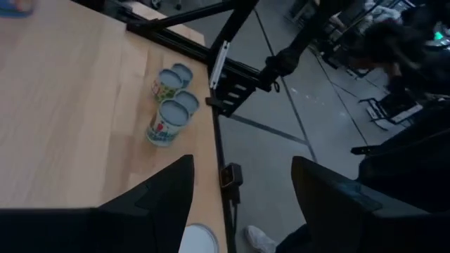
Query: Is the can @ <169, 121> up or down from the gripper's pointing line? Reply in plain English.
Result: For pointing at the can @ <169, 121>, the required vertical shift in the gripper's own frame is down.
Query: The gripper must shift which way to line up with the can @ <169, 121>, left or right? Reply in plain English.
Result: For alignment with the can @ <169, 121>, the direction of travel is left.
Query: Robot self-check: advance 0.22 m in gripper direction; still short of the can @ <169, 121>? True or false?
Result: true
